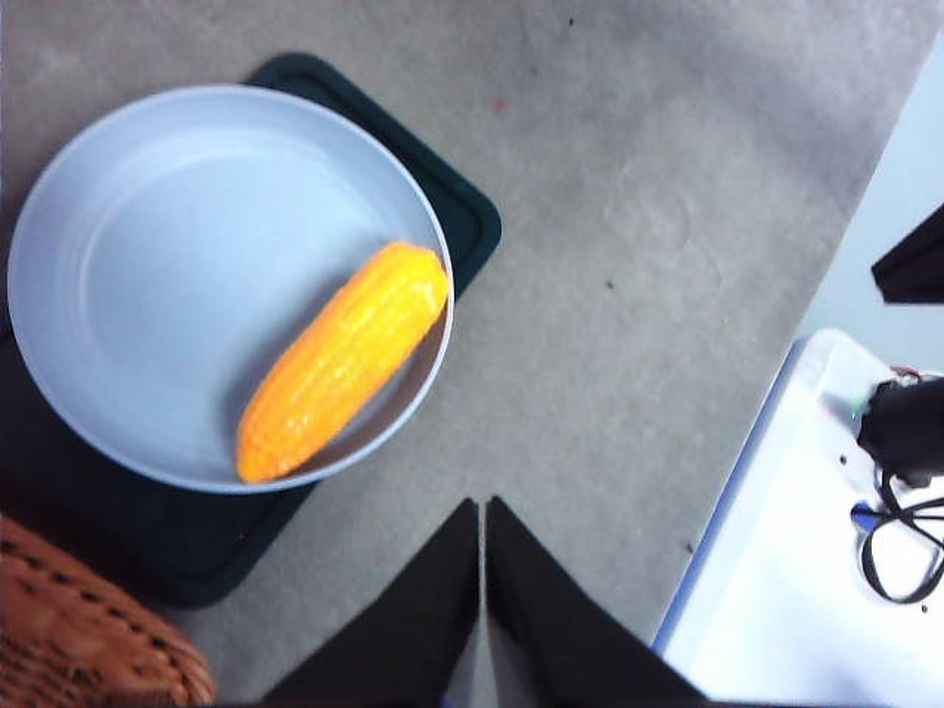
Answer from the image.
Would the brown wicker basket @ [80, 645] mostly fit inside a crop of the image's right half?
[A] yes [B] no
[B] no
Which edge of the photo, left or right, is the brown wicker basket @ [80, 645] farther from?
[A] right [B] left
[A] right
